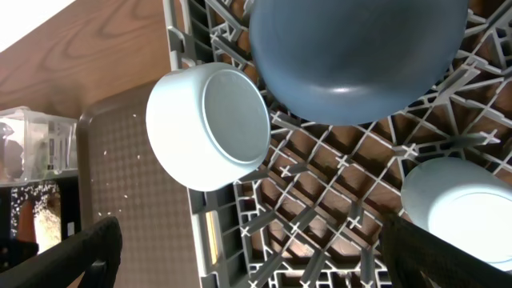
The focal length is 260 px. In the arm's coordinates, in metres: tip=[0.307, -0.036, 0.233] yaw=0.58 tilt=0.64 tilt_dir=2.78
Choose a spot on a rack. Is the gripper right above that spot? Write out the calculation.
Rack: at (321, 199)
Where the gripper would land: (332, 185)
Error right in the picture ~ -0.014 m
Error up in the picture ~ -0.017 m
Picture right, in the arm's axes = (cos(yaw), sin(yaw)) = (cos(0.58), sin(0.58)) = (0.836, 0.548)
Picture up, in the arm's axes = (-sin(yaw), cos(yaw)) = (-0.548, 0.836)
Move = error right * picture right + error up * picture up = -0.014 * (0.836, 0.548) + (-0.017) * (-0.548, 0.836) = (-0.002, -0.022) m
Target = tip + move = (0.307, -0.036) + (-0.002, -0.022) = (0.305, -0.058) m
Length of the move = sqrt((-0.002)**2 + (-0.022)**2) = 0.022 m
Lined up (within 0.02 m)? 0.022 >= 0.02, so no
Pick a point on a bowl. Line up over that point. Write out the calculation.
Bowl: at (213, 127)
Where the gripper would land: (332, 185)
Error right in the picture ~ -0.063 m
Error up in the picture ~ 0.052 m
Picture right, in the arm's axes = (cos(yaw), sin(yaw)) = (cos(0.58), sin(0.58)) = (0.836, 0.548)
Picture up, in the arm's axes = (-sin(yaw), cos(yaw)) = (-0.548, 0.836)
Move = error right * picture right + error up * picture up = -0.063 * (0.836, 0.548) + 0.052 * (-0.548, 0.836) = (-0.081, 0.009) m
Target = tip + move = (0.307, -0.036) + (-0.081, 0.009) = (0.226, -0.027) m
Length of the move = sqrt((-0.081)**2 + 0.009**2) = 0.081 m
Lined up already (within 0.02 m)? 0.081 >= 0.02, so no
